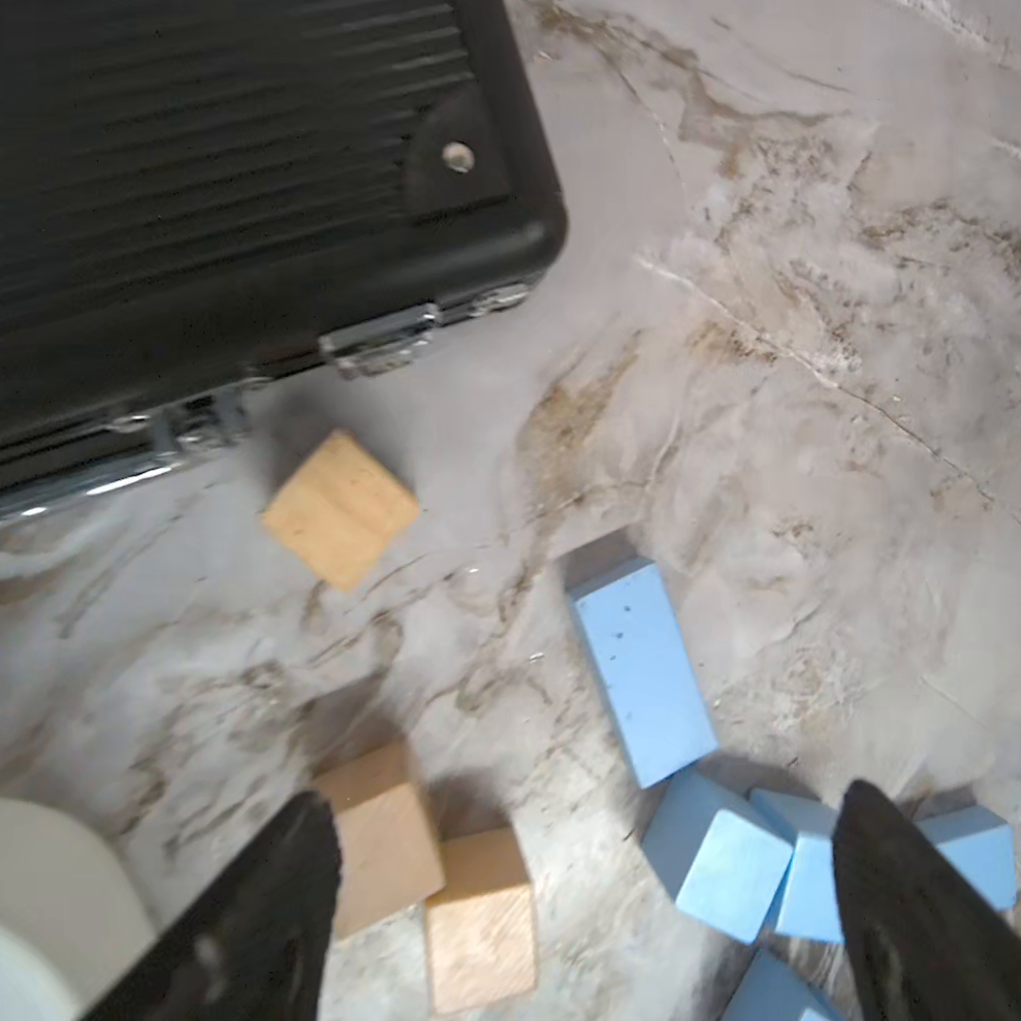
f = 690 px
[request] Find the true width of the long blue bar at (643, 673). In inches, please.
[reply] 1.2 inches.
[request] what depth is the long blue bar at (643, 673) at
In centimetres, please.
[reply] 21.7 centimetres.
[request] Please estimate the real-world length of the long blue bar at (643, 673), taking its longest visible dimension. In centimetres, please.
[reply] 6.3 centimetres.
